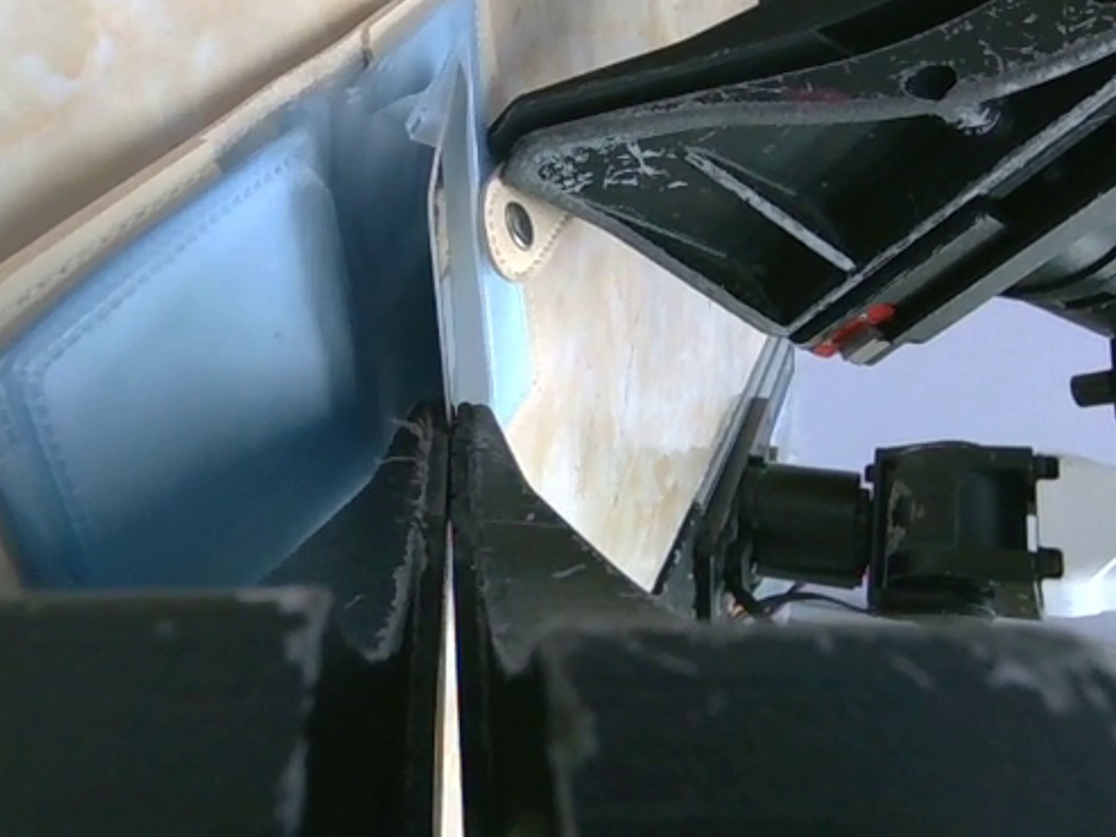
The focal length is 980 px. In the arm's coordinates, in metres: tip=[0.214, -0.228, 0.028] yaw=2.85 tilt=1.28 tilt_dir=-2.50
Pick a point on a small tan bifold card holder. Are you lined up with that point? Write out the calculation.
Small tan bifold card holder: pixel (311, 281)
Going straight down, the gripper lands at: (334, 413)
Gap right in the image ≈ -0.021 m
Gap up in the image ≈ 0.021 m
Image right, in the arm's axes = (cos(yaw), sin(yaw)) = (cos(2.85), sin(2.85)) = (-0.958, 0.287)
Image up, in the arm's axes = (-sin(yaw), cos(yaw)) = (-0.287, -0.958)
Move = gap right · image right + gap up · image up = -0.021 · (-0.958, 0.287) + 0.021 · (-0.287, -0.958) = (0.014, -0.026) m
Target = tip + move = (0.214, -0.228) + (0.014, -0.026) = (0.228, -0.254) m
Distance to move = √(0.014² + (-0.026)²) = 0.030 m
Lined up (within 0.02 m)? 0.030 ≥ 0.02, so no
